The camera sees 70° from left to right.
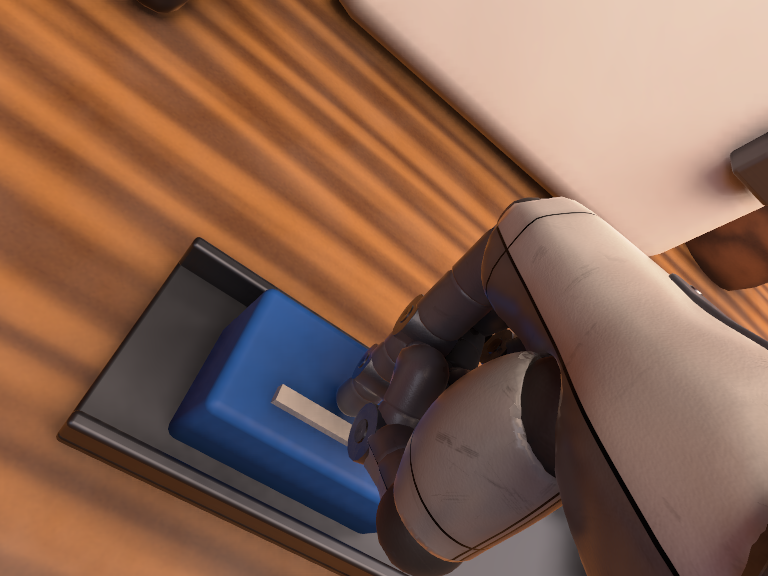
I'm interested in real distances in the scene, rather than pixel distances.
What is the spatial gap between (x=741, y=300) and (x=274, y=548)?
0.585m

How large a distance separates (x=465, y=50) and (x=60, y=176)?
0.252 m

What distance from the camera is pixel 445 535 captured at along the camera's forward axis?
108 mm

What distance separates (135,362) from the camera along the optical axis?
0.206m

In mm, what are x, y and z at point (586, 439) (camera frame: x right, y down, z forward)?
(30, 22, 80)

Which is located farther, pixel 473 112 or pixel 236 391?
pixel 473 112

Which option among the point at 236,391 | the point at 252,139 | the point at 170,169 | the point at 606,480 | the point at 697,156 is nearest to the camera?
the point at 606,480

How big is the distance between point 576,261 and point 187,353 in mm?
164

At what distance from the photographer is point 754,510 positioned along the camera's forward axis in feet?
0.206

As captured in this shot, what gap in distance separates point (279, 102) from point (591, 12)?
18.8cm

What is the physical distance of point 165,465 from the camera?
0.180m

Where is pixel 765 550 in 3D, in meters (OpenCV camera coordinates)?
(0.042, 0.029, 0.060)

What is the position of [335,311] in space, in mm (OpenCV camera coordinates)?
(-25, 12, 279)

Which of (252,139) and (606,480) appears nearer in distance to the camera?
(606,480)

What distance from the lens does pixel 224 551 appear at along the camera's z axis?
20.6cm

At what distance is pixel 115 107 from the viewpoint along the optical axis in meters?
0.252

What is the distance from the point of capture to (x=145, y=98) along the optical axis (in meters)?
0.263

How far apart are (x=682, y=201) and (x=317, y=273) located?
0.279m

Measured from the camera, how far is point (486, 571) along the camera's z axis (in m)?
0.261

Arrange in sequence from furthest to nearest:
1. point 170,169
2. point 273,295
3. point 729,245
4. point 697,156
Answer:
1. point 729,245
2. point 697,156
3. point 170,169
4. point 273,295

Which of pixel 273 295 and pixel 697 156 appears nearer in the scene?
pixel 273 295

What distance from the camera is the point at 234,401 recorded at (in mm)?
176

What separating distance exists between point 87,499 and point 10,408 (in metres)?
0.040
